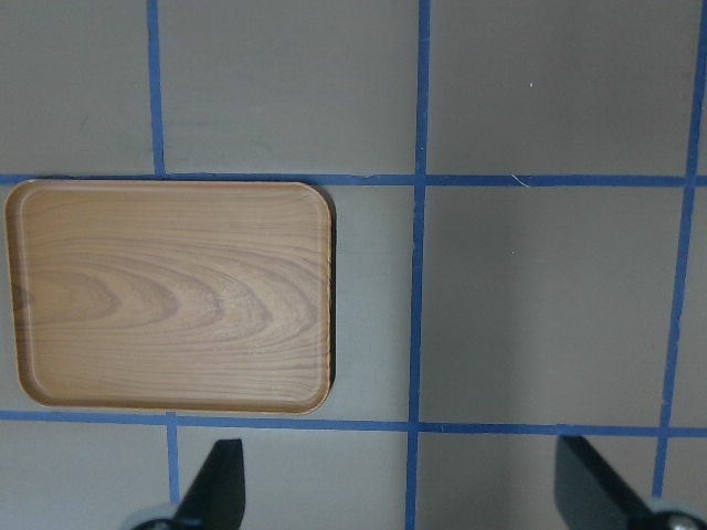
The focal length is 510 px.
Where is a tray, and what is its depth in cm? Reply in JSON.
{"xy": [166, 295], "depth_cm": 49.4}
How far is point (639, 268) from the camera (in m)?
0.474
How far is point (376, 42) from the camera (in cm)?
45.4
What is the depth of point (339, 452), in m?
0.512
